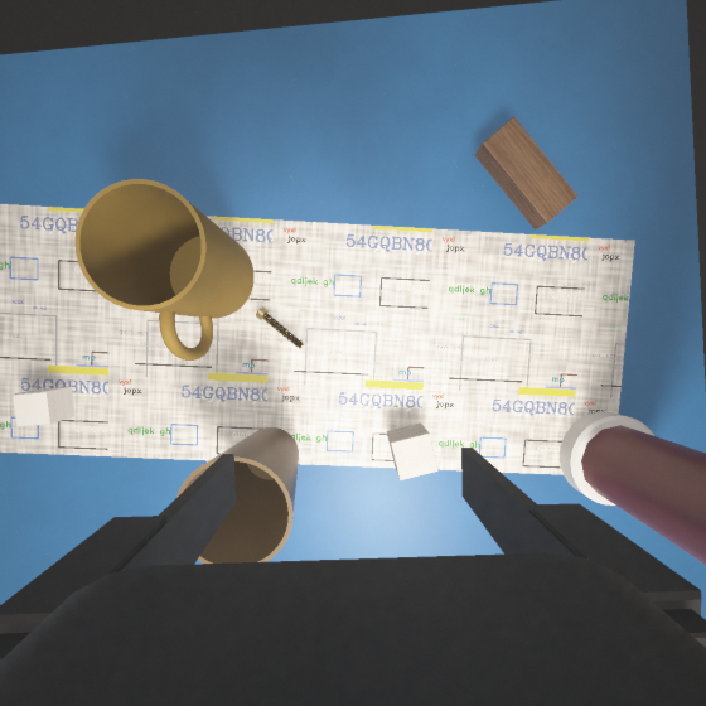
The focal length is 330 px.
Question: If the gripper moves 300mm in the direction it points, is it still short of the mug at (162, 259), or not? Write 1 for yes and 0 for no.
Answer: 0

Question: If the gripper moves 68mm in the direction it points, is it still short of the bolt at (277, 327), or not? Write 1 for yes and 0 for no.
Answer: 1

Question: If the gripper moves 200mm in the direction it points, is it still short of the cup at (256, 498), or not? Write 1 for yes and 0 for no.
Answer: 0

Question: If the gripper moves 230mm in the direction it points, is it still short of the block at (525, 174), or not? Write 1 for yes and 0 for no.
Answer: 0

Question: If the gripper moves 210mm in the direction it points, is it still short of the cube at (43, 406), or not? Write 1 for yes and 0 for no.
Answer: 0

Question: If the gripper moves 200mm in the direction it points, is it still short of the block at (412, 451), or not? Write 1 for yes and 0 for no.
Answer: 0

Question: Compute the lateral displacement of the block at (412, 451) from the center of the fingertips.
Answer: 59mm right

